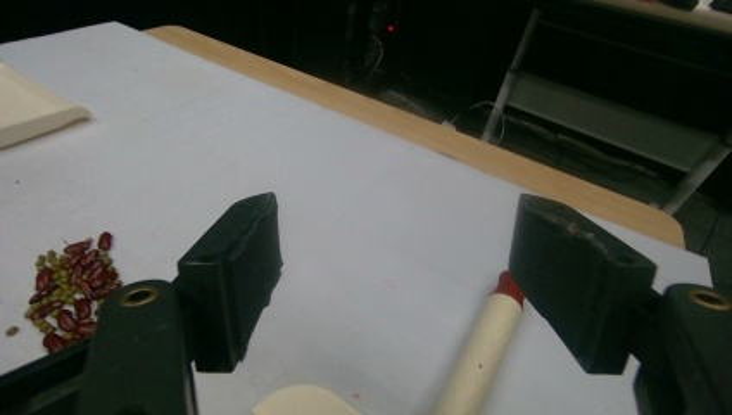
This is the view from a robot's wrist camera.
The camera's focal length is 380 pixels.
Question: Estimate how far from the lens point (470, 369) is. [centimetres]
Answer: 22.4 centimetres

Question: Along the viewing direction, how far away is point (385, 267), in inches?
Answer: 11.0 inches

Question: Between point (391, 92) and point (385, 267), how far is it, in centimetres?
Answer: 180.8 centimetres

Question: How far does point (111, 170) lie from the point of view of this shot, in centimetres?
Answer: 32.1 centimetres

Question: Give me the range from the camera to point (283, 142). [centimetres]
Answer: 38.5 centimetres

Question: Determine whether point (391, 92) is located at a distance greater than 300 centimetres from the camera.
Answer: no

